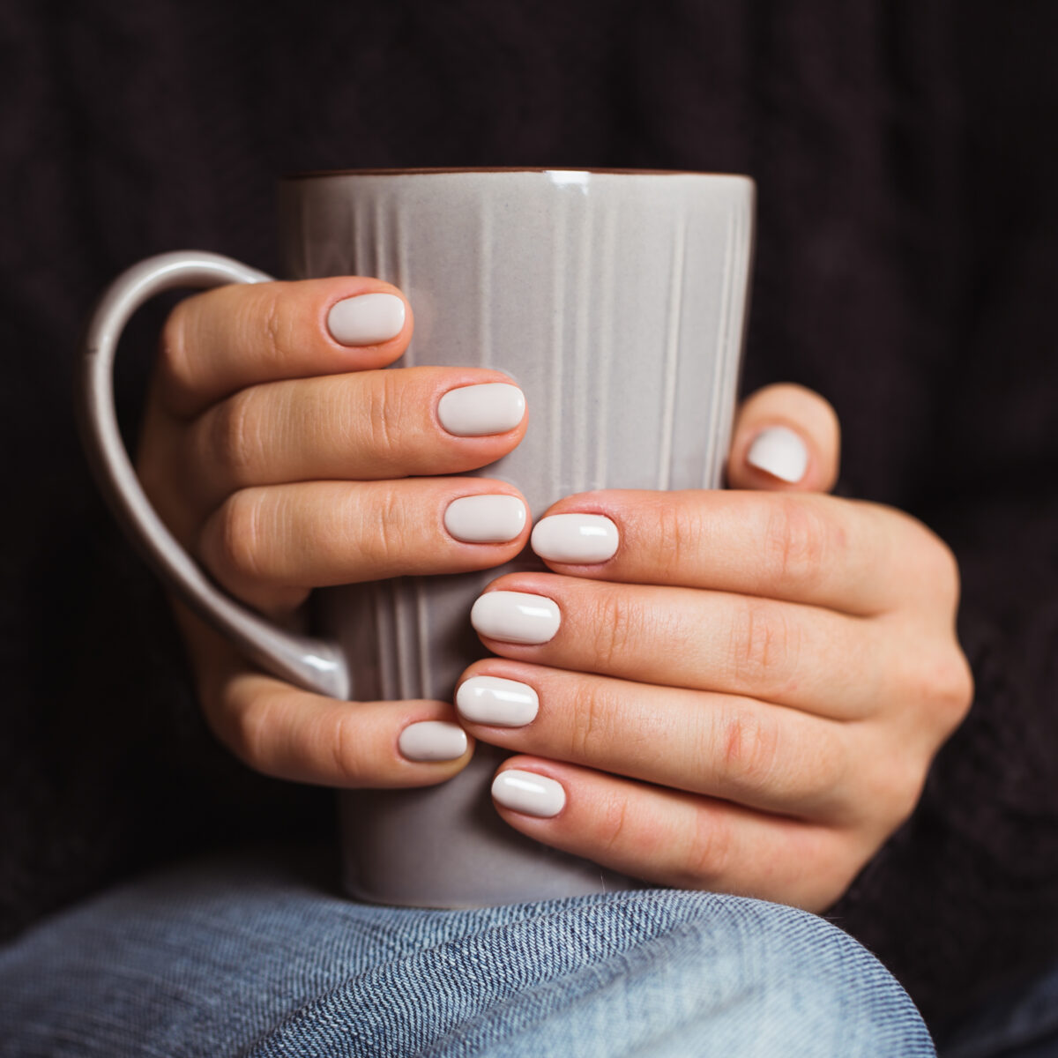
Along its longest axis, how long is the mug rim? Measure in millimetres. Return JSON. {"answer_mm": 83}
